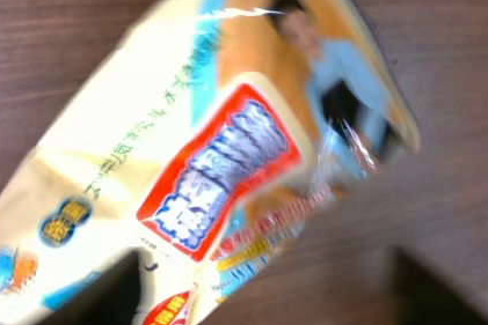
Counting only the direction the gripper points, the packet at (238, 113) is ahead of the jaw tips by 0.072 meters.
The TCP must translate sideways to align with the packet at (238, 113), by 0.012 meters to the left.
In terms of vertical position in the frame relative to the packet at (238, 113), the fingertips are further down.
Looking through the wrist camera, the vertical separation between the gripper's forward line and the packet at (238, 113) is 0.010 meters up.
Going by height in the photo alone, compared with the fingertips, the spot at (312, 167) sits higher.
